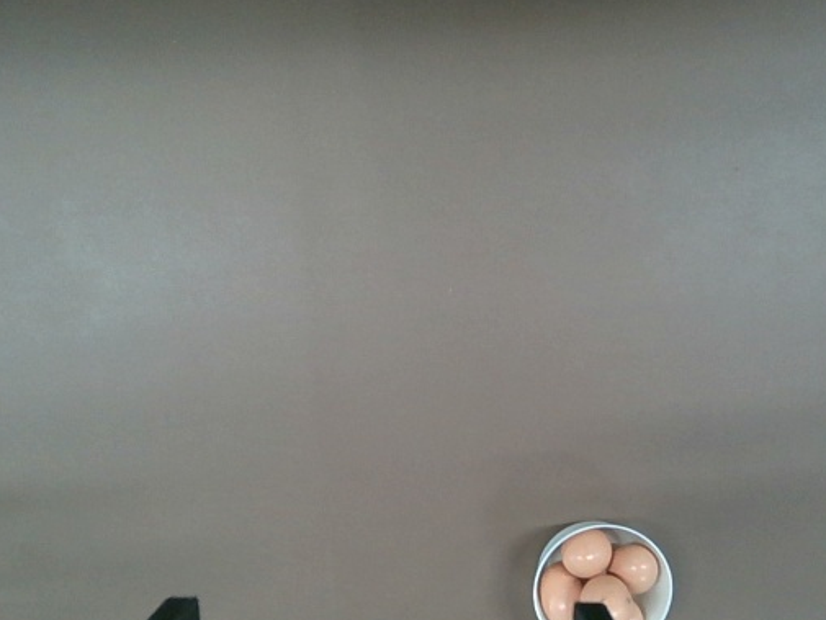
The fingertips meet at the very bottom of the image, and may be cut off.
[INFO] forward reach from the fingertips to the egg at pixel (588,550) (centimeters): 34
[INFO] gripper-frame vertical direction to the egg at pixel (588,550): down
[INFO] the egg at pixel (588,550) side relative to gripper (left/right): right
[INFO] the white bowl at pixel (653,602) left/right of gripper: right
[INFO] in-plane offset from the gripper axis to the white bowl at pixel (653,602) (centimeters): 20 to the right, then 17 down
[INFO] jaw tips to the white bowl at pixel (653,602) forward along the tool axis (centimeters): 35
